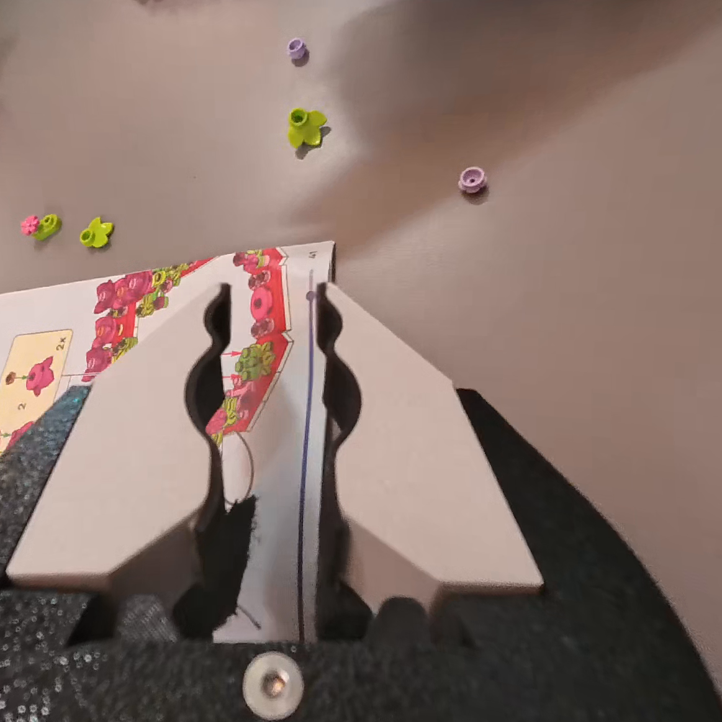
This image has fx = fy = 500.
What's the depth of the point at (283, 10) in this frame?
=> That's 20.4 centimetres.
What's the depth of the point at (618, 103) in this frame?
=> That's 15.6 centimetres.
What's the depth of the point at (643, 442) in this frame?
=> That's 13.2 centimetres.
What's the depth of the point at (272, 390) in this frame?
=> That's 15.5 centimetres.
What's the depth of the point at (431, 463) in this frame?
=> That's 8.4 centimetres.
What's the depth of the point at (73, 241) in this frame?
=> That's 20.0 centimetres.
